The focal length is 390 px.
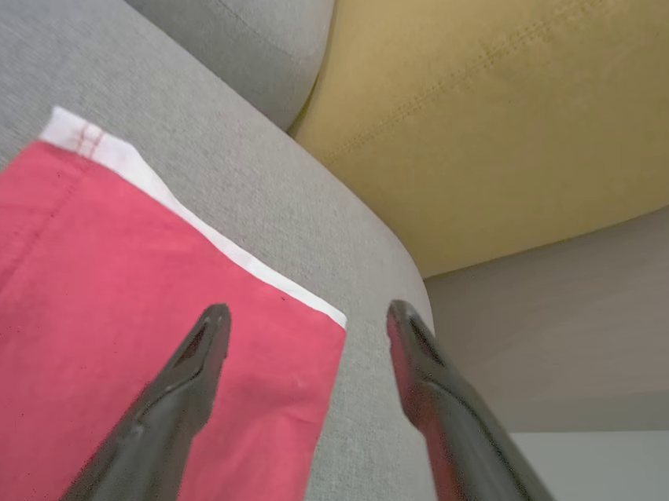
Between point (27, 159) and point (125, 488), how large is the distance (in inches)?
6.05

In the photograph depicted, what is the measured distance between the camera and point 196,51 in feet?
1.180

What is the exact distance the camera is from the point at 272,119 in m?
0.444

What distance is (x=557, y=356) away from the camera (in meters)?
0.472

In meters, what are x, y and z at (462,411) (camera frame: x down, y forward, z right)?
(0.030, 0.072, 0.024)

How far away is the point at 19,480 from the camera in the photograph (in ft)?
0.364

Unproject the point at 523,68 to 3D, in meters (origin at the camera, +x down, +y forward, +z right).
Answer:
(-0.145, 0.334, 0.150)

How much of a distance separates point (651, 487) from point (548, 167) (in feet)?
1.597

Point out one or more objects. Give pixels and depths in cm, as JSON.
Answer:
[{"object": "flat red cloth", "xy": [34, 323], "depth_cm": 13.2}]

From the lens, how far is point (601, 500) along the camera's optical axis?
56.3cm

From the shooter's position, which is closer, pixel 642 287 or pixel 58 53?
pixel 58 53

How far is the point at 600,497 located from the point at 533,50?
0.624 m

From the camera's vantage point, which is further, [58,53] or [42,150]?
[58,53]

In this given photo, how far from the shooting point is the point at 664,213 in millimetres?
460

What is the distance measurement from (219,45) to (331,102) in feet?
0.419

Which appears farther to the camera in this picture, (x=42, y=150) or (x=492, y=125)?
(x=492, y=125)

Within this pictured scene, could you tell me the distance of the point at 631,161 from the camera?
394 mm

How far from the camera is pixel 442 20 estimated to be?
0.364 meters
